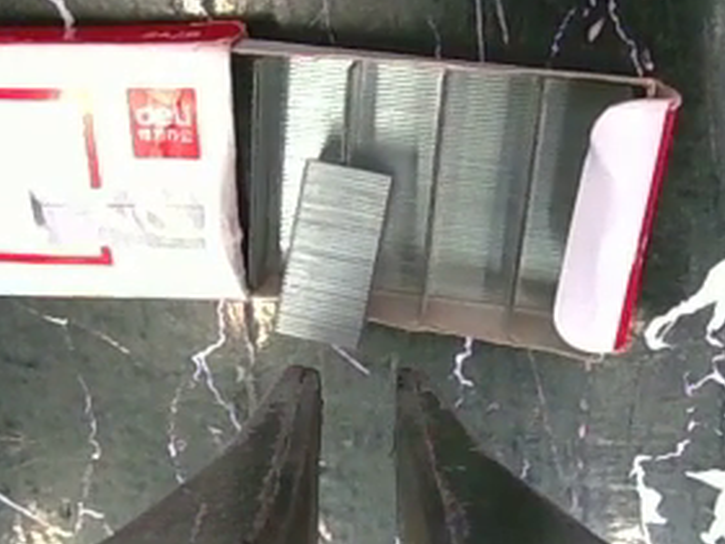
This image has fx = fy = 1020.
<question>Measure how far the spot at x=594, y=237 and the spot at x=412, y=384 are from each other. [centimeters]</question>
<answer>Around 3.3cm</answer>
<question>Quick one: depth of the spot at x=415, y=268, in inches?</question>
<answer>Around 6.1in</answer>
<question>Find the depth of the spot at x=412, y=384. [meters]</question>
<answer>Around 0.145m</answer>
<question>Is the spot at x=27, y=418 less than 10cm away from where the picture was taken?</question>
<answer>No</answer>
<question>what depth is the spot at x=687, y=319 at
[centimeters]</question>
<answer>Around 15.3cm</answer>
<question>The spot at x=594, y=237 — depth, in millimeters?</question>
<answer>Around 137mm</answer>
